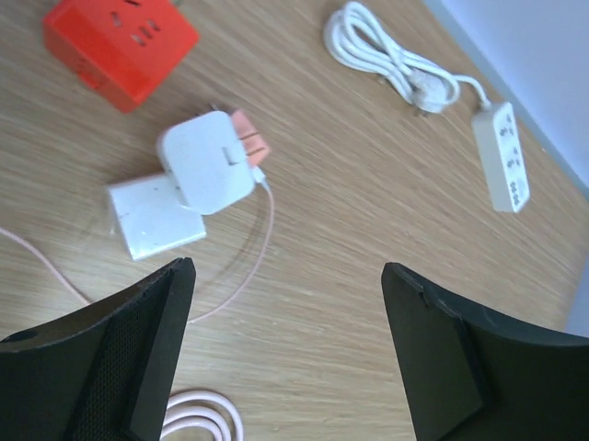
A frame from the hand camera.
To set a sponge in the same half of the image as the red cube socket at (121,41), should the robot put it in the right or left half?
Answer:
left
Splitting the image down the middle, would the right piece hold less or more of the red cube socket at (121,41) than the left piece?
Answer:
less
Should an alarm that triggers when the white charger plug at (207,164) is right of the gripper in the camera view stay silent?
Answer:
yes
